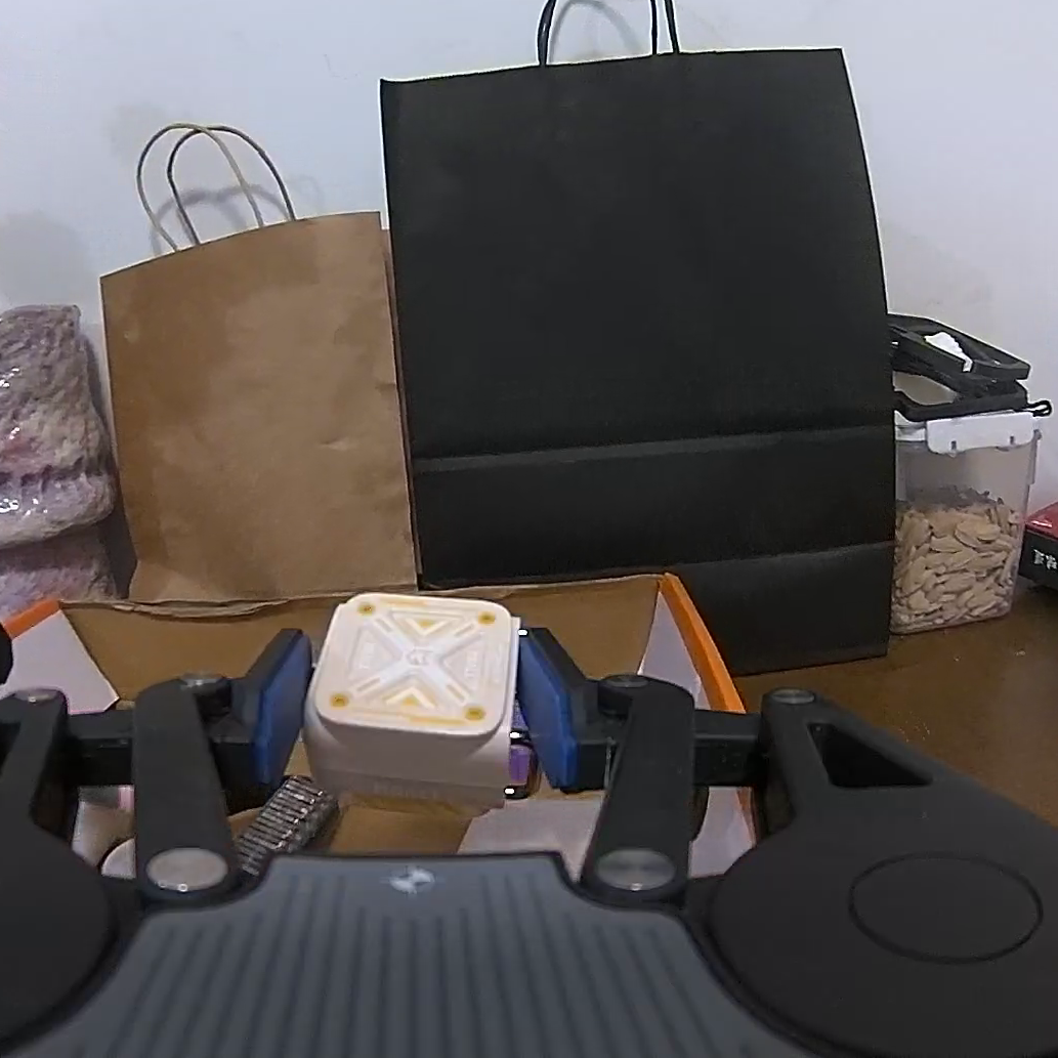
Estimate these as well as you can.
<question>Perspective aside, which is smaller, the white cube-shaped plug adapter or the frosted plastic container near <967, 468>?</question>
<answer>The white cube-shaped plug adapter.</answer>
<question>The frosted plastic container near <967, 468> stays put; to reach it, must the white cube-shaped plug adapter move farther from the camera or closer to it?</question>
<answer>Farther.</answer>
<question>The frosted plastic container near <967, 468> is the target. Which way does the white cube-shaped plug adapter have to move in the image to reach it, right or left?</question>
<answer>Right.</answer>
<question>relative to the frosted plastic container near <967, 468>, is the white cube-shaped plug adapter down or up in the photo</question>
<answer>Down.</answer>
